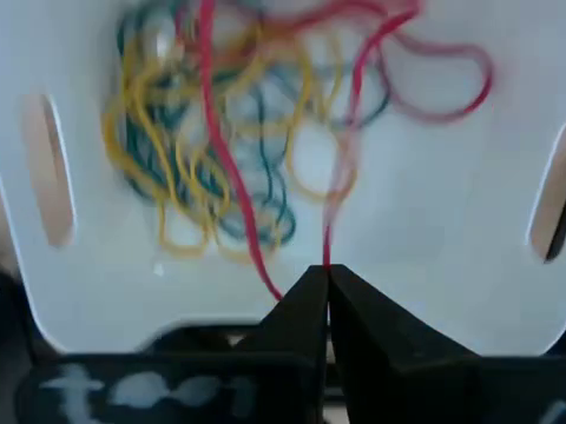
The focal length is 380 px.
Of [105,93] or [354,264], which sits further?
[354,264]

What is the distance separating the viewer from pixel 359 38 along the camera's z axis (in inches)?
6.93

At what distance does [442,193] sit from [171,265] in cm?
15.5

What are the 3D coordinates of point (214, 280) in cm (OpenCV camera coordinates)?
(-3.8, 3.8, 21.2)

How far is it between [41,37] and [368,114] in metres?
0.156

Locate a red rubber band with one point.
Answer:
[326, 250]

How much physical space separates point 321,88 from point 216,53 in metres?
0.051

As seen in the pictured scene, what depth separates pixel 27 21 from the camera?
0.174m

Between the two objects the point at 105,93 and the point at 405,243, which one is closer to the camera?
the point at 105,93

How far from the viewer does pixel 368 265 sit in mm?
220

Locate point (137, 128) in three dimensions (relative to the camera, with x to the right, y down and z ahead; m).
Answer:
(-0.071, -0.040, 0.188)

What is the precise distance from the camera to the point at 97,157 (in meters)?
0.195

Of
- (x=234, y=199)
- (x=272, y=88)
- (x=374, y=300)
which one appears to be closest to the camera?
(x=374, y=300)

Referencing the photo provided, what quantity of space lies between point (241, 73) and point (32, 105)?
103mm

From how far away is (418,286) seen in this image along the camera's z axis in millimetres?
211

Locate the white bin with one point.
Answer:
(447, 237)

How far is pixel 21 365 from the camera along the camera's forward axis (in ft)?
0.716

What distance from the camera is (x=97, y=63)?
0.594ft

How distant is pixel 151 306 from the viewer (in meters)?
0.181
